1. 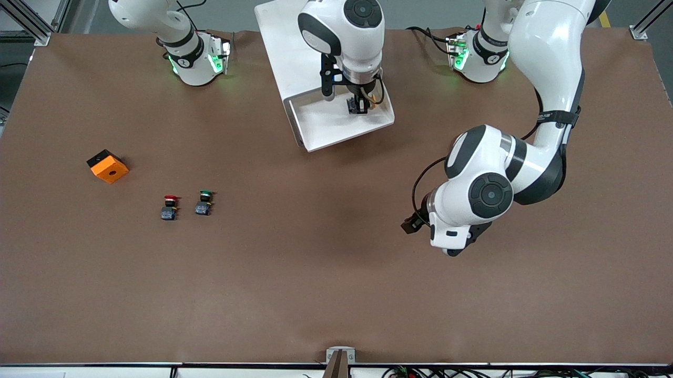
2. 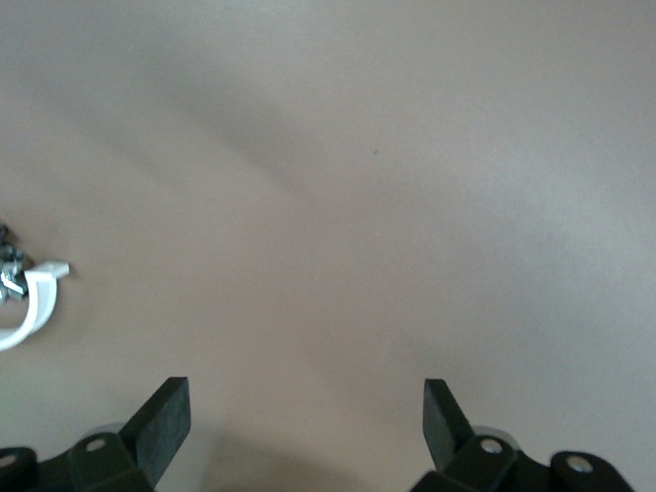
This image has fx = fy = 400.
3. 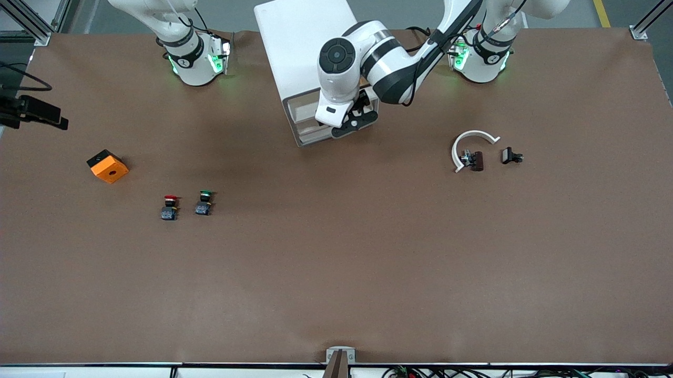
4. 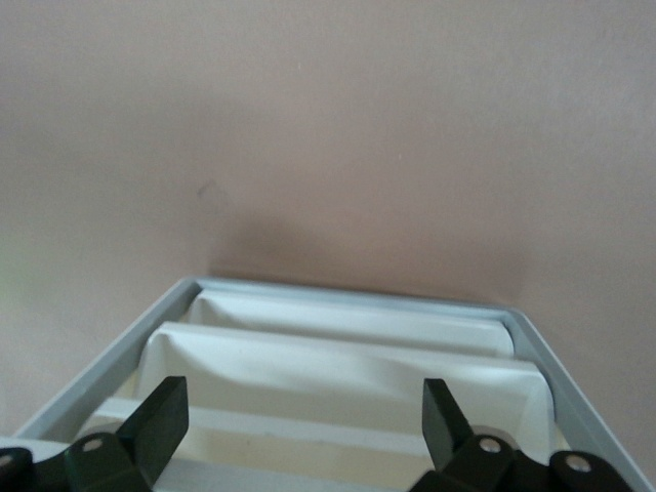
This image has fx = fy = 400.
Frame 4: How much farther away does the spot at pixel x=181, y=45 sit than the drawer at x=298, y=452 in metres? 0.088 meters.
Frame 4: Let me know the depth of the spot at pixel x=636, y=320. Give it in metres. 0.312 meters.
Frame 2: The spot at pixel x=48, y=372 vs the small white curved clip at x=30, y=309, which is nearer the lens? The small white curved clip at x=30, y=309.
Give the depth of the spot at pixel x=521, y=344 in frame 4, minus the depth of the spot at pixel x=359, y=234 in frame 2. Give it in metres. -0.054 meters.
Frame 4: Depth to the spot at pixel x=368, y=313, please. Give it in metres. 0.318 meters.
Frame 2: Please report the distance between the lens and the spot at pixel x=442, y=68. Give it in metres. 0.290 meters.
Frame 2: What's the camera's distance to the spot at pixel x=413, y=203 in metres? 0.328 meters.
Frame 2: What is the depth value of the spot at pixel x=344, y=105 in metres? 0.304 meters.
